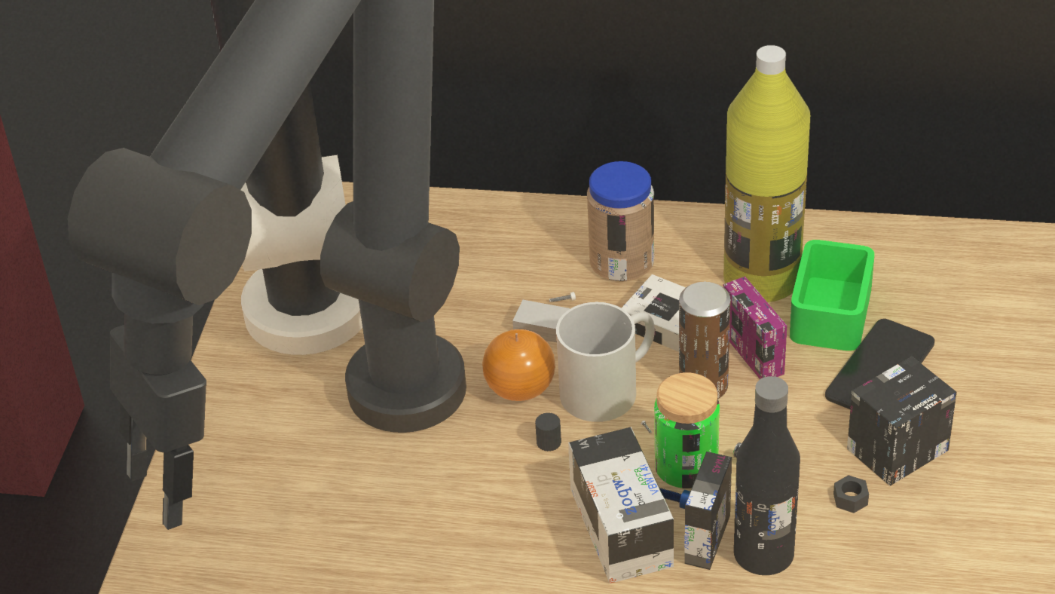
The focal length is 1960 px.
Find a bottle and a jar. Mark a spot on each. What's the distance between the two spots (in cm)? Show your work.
Bottle: at (767, 485), depth ≈ 183.3 cm
Jar: at (621, 221), depth ≈ 217.9 cm
Difference in the image plane ≈ 28.8 cm
Depth difference = 217.9 - 183.3 = 34.6 cm
Distance = sqrt(difference in the image plane^2 + depth difference^2) = sqrt(28.8^2 + 34.6^2) = 45.0 cm
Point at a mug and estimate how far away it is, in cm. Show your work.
Pixel: (602, 375)
Opposite edges: (582, 419), (612, 305)
Size in the image = sqrt((612 - 582)^2 + (419 - 305)^2) = 118 px
True size ≈ 12.6 cm
Distance = focal length * true size / size in the image = 1960 * 12.6 / 118 = 209.3 cm
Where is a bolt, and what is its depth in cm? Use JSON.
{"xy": [676, 496], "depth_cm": 198.5}
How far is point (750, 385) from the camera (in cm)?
211.4
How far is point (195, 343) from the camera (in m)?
3.572
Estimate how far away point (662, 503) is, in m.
1.900
